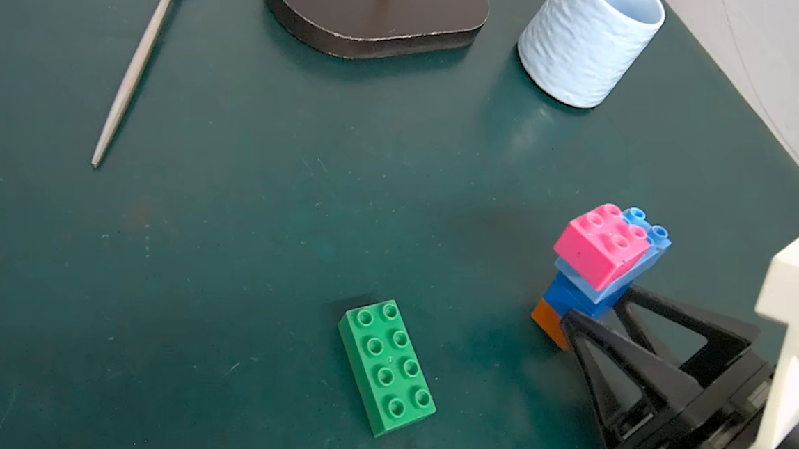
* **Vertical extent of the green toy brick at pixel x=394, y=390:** 2 cm
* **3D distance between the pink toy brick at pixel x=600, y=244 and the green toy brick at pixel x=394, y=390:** 14 cm
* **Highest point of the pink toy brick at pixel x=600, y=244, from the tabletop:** 8 cm
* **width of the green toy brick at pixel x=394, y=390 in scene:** 3 cm
